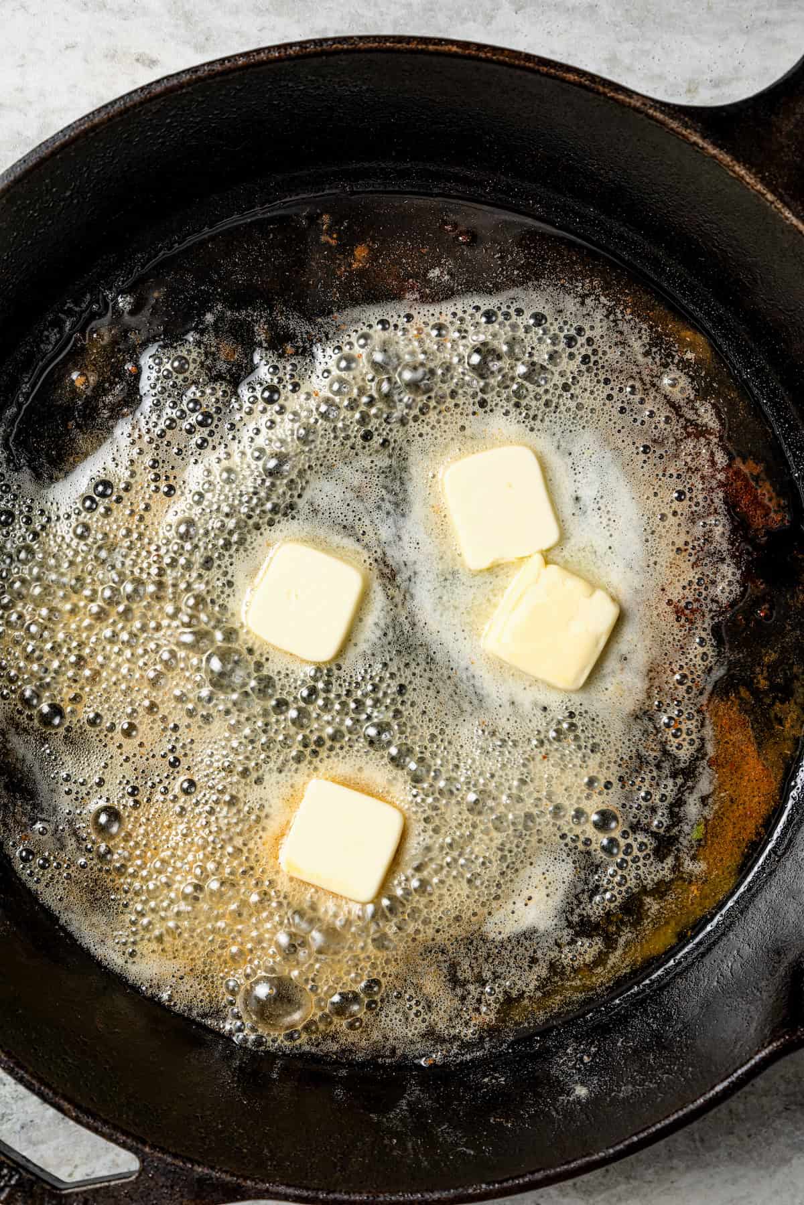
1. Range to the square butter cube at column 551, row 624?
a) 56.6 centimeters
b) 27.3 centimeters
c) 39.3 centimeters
c
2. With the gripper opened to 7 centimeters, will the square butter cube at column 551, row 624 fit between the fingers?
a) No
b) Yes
b
